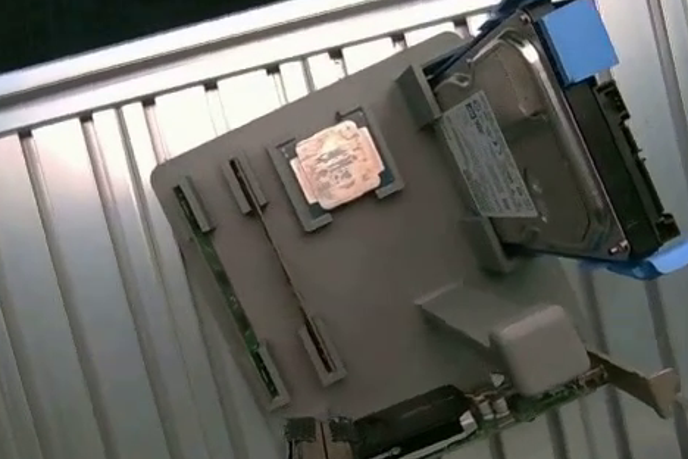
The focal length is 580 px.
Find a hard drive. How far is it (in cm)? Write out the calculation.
Pixel: (543, 149)
Endpoints: (491, 29), (595, 258)
Apparent size = sqrt((595 - 491)^2 + (258 - 29)^2) = 252 px
Actual size: about 10.1 cm
Depth = focal length * actual size / apparent size = 580 * 10.1 / 252 = 23.2 cm
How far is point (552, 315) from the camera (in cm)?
22.0
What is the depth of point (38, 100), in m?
0.36
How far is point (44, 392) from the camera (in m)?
0.36
